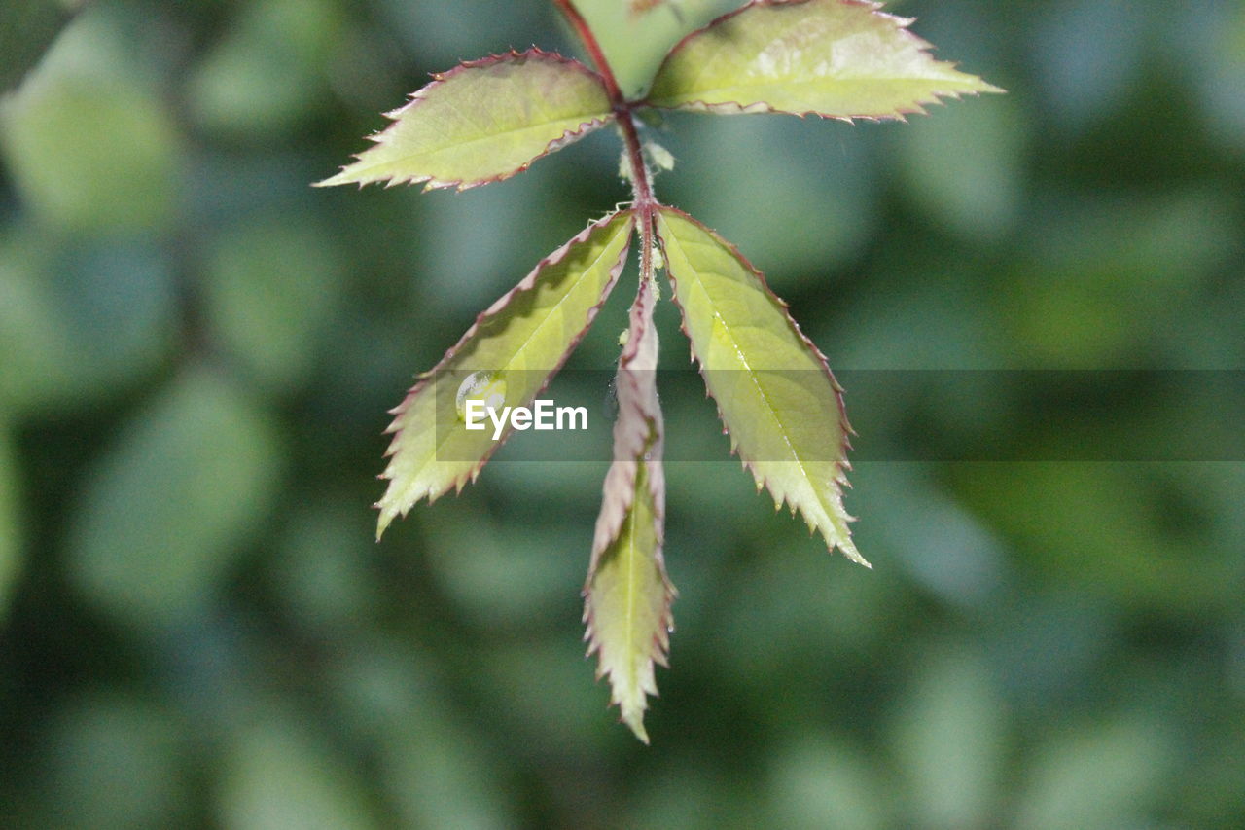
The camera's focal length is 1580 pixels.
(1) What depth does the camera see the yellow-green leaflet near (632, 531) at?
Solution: It's 11.9cm away.
